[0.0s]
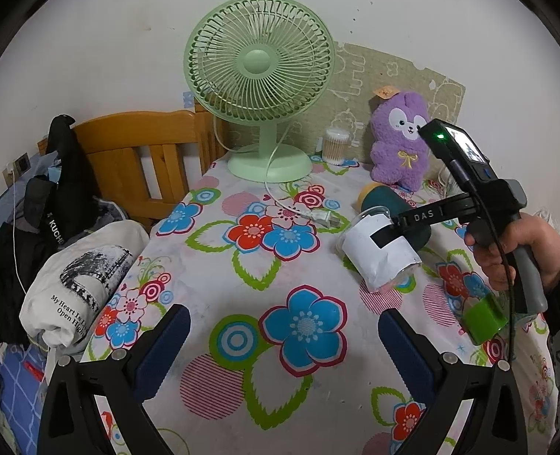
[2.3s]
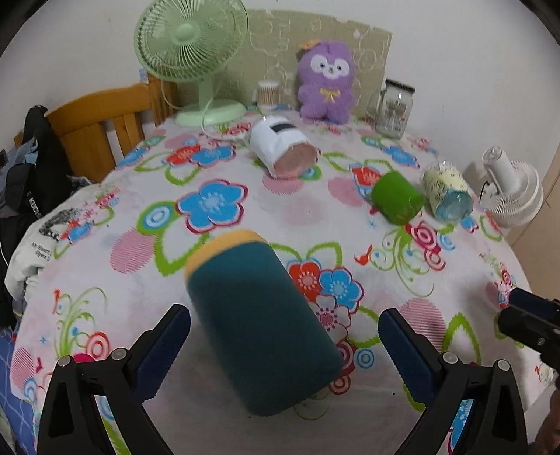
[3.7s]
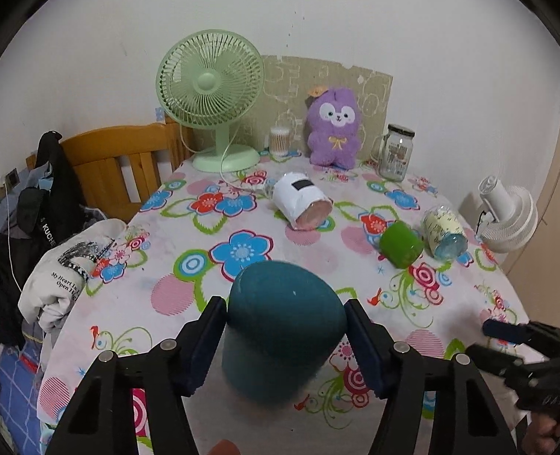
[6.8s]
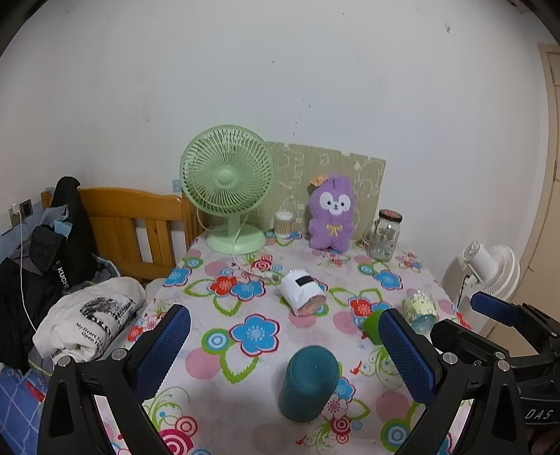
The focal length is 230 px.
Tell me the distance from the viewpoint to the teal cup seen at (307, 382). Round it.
Roughly 18cm from the viewpoint.

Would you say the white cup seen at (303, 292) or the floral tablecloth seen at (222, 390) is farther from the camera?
My answer is the white cup.

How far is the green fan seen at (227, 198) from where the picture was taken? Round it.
About 50cm.

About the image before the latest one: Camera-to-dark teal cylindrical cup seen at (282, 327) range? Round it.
That's 9cm.

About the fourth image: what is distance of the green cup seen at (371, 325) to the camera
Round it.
Roughly 34cm from the viewpoint.

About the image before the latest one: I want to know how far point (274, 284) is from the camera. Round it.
11cm, roughly.

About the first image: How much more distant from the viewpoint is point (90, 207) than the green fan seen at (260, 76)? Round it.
Roughly 33cm.

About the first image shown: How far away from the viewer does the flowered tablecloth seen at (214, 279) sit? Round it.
I'd say 24cm.

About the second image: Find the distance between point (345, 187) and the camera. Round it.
I'd estimate 29cm.

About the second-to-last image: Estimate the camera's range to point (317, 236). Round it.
Estimated at 33cm.

